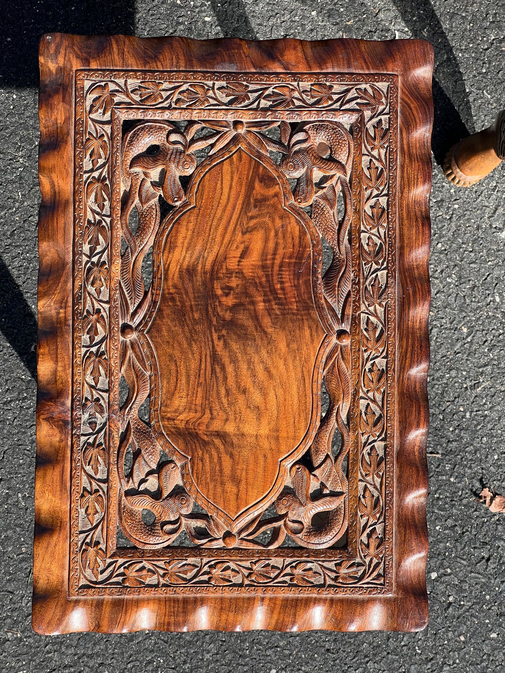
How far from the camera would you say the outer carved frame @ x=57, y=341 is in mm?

609 millimetres.

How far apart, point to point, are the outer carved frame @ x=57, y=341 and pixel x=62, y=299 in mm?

43 millimetres.

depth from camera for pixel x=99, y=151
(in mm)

612 millimetres.

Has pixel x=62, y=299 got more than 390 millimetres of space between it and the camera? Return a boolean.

True

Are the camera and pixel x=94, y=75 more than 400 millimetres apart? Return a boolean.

True

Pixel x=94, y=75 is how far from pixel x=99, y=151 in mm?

76 millimetres.

